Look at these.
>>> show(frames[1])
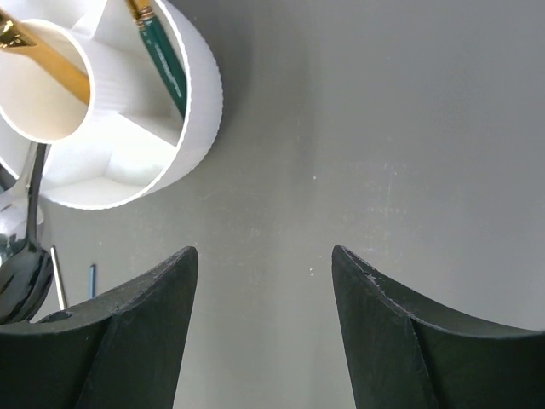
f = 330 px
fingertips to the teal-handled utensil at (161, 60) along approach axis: 12.0 cm
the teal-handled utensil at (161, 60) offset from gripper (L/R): left: 6.4 cm
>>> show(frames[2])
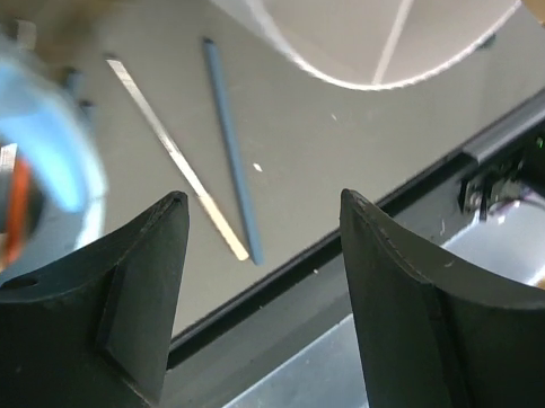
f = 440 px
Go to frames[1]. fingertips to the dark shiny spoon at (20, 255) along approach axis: 2.0 cm
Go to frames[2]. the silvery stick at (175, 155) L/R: left
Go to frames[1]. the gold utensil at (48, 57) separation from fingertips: 16.4 cm
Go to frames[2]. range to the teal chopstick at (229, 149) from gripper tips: 11.4 cm
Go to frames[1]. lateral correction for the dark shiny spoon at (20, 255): left
